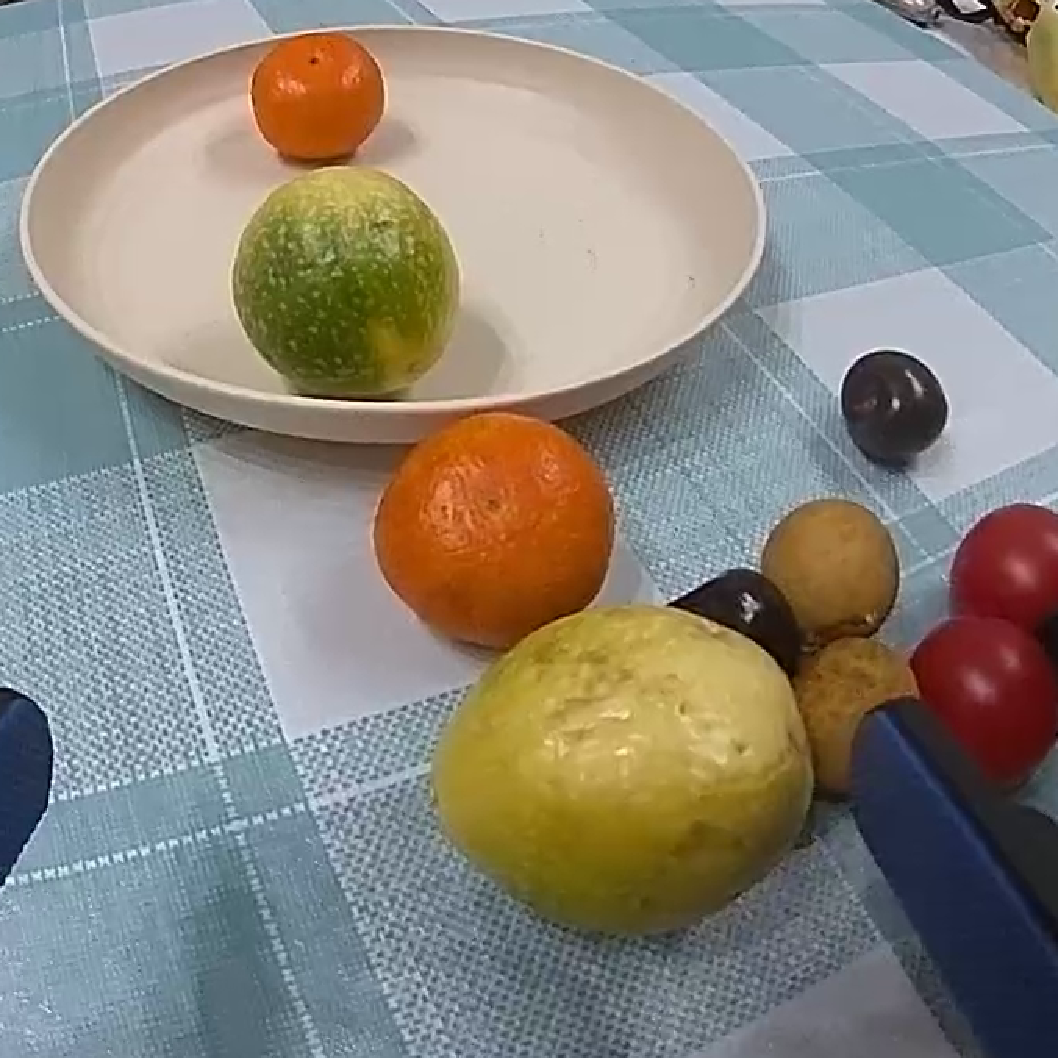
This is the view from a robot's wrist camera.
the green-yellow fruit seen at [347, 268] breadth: 4.7 centimetres.
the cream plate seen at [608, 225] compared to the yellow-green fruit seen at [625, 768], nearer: The yellow-green fruit.
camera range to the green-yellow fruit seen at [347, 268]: 18.3 centimetres.
